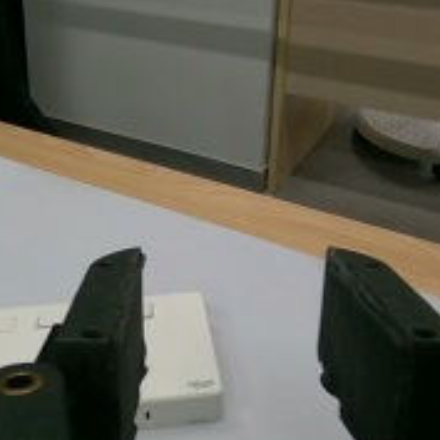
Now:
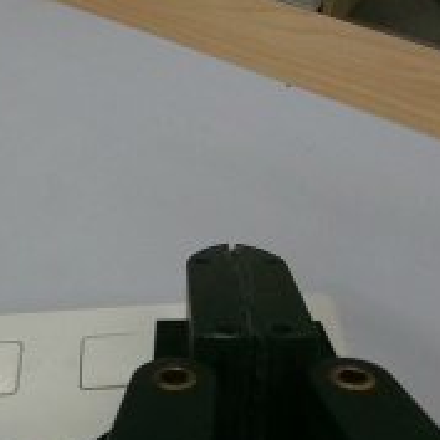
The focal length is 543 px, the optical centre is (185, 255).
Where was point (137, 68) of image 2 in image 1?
[125, 214]
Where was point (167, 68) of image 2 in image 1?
[139, 213]
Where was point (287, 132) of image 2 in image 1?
[196, 240]
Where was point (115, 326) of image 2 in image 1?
hidden
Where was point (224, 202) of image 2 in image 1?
[165, 270]
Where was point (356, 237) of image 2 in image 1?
[223, 281]
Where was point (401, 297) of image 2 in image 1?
[239, 301]
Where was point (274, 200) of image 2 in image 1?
[188, 268]
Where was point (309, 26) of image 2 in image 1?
[217, 190]
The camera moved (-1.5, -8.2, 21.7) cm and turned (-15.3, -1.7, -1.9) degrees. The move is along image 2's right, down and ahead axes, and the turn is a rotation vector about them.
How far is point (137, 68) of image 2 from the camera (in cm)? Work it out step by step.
Same point in image 1: (125, 214)
Lens distortion: small
With the camera's turn undone = (125, 214) rotated by (15.3, 1.7, 1.9) degrees = (142, 60)
Parallax in y = 60 − 68 = -8 px, too small to triangulate
Depth ≈ 24.0 cm
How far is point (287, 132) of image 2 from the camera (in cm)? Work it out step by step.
Same point in image 1: (196, 240)
Lens distortion: small
With the camera's turn undone = (196, 240) rotated by (15.3, 1.7, 1.9) degrees = (216, 91)
Parallax in x = 216 − 287 = -71 px
Pixels from centre = 216 − 185 = 31 px
Depth = (focal length × move right − pixels from centre × move ahead) / parallax = (543 × (-1.5) − 31 × 21.7) / (-71) = (-814.5 − 672.7) / (-71) = -1487.2 / (-71) = 20.9 cm
